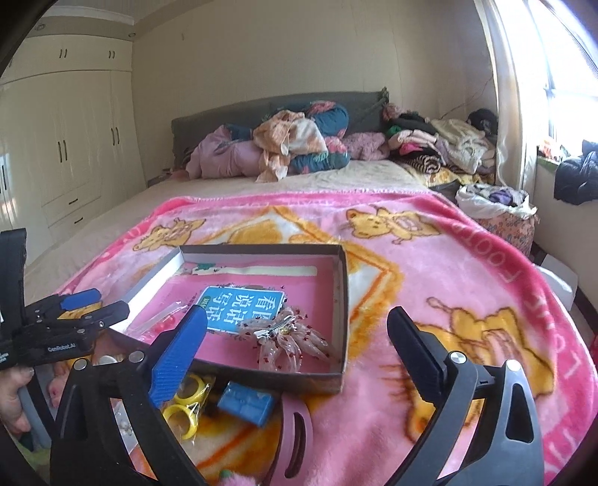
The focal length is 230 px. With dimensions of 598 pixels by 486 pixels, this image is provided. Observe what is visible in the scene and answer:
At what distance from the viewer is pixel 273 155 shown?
116.5cm

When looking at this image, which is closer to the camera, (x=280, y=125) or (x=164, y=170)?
(x=280, y=125)

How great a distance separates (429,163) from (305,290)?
1.429 m

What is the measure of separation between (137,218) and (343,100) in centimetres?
186.4

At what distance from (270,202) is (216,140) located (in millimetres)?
1441

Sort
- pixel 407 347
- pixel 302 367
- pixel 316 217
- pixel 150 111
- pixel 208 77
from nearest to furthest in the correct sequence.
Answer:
pixel 407 347 < pixel 302 367 < pixel 316 217 < pixel 208 77 < pixel 150 111

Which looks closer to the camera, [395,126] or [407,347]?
[407,347]

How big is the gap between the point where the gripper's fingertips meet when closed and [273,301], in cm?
17.5

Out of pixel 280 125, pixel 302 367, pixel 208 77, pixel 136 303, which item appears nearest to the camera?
pixel 302 367

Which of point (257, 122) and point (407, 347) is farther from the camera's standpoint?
point (257, 122)

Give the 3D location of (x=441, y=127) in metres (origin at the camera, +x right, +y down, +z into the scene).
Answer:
(1.144, -0.929, 1.364)

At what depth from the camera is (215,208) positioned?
0.658m

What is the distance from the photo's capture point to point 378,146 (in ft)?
5.034

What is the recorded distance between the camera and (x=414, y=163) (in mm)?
1338

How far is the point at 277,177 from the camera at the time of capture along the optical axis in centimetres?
109.5

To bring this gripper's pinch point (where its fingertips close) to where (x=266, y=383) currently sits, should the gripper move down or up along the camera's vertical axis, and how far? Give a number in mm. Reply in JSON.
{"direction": "down", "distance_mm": 84}

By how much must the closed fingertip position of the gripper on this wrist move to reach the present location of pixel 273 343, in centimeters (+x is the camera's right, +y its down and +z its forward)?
(-2.3, 5.5, 7.3)

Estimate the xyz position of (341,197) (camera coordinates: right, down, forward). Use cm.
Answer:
(14.0, -15.0, 70.0)

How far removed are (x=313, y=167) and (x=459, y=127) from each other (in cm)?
127.5

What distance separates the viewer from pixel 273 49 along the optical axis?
1.678 m

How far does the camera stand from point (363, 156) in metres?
1.478

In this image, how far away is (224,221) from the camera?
0.593 m

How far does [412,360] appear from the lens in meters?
0.080

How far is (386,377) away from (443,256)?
269 mm

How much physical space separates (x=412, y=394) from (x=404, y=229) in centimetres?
37.9

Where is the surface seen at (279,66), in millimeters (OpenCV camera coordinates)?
(-176, -1781, 1772)

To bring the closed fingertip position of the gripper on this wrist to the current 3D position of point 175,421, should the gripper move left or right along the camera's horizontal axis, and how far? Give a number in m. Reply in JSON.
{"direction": "left", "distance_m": 0.114}
